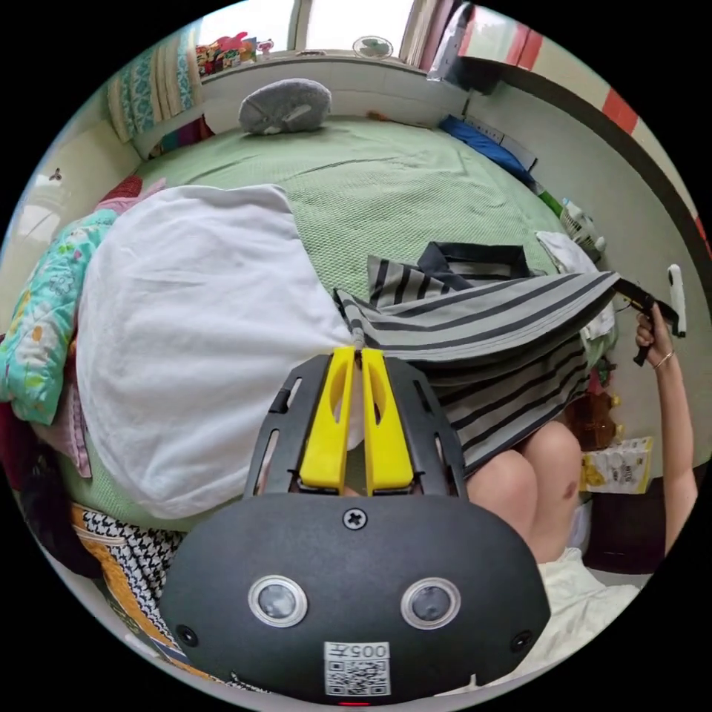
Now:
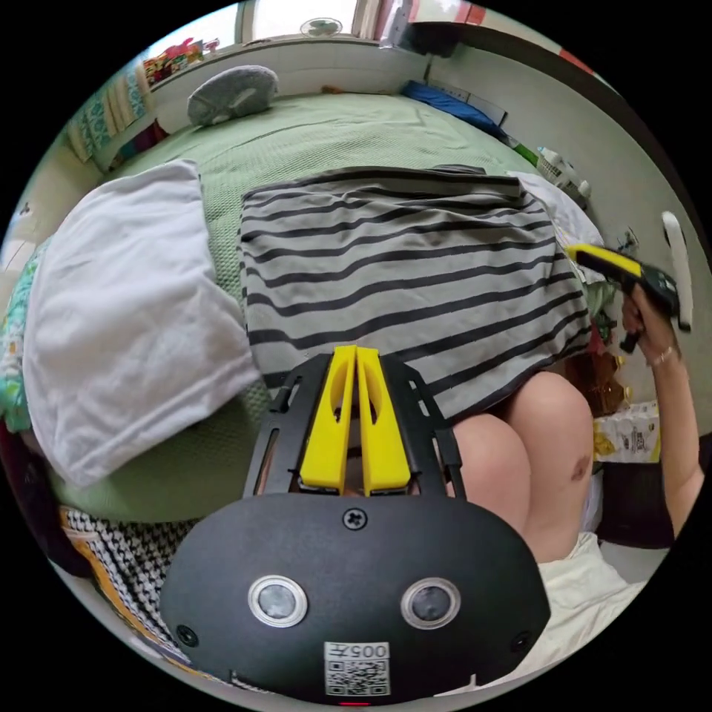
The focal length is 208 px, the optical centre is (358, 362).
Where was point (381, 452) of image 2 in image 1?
moved
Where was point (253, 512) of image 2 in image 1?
on the gripper
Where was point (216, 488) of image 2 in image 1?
hidden
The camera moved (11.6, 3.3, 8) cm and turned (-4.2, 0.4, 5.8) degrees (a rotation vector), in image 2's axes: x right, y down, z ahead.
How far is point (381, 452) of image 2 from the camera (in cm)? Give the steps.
Same point in image 1: it moved, so can't triangulate
Depth ≈ 7.1 cm
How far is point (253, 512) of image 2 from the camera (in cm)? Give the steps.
Same point in image 1: it moves with the camera, so can't triangulate
Depth ≈ 4.5 cm
